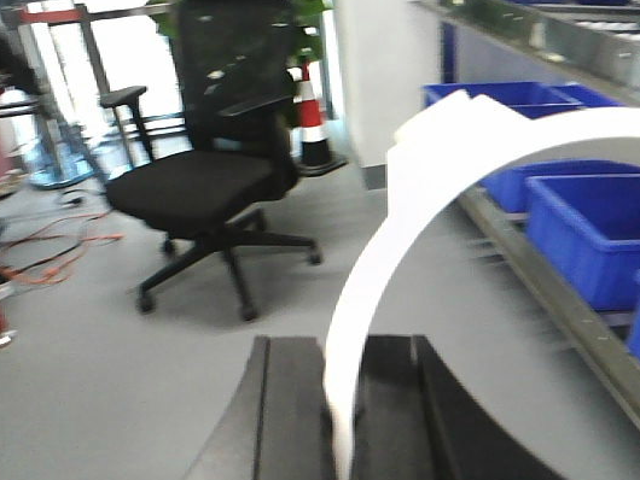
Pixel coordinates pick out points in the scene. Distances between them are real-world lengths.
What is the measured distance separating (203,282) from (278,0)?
3.366 ft

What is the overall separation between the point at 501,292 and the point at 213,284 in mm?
995

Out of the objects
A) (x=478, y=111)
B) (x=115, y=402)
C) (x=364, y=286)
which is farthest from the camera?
(x=115, y=402)

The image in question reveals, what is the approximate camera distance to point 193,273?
7.420 ft

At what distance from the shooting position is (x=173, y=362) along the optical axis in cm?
183.3

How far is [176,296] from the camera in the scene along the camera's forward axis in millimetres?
2153

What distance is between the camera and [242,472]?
7.9 centimetres

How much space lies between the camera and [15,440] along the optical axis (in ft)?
5.360

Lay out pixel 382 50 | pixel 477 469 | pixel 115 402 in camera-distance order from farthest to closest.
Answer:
pixel 382 50
pixel 115 402
pixel 477 469

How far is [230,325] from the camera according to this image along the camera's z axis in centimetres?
194.5

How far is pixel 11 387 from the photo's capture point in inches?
72.11

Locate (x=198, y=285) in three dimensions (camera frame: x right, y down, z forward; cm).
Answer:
(-43.3, 16.2, 217.4)

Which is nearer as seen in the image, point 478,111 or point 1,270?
point 478,111

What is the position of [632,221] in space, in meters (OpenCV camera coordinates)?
(0.739, -0.045, 1.406)

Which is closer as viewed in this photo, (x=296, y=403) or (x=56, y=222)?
(x=296, y=403)

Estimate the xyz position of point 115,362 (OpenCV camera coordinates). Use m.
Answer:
(-0.620, 0.372, 1.870)

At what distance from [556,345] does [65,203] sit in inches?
94.60

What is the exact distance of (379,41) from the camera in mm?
2265

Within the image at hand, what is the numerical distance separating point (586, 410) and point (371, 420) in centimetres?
155.2

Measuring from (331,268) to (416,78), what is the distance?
85.1cm

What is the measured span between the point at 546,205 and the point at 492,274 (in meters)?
0.692

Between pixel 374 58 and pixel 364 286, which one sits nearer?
pixel 364 286

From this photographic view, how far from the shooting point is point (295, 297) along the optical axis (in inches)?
80.21
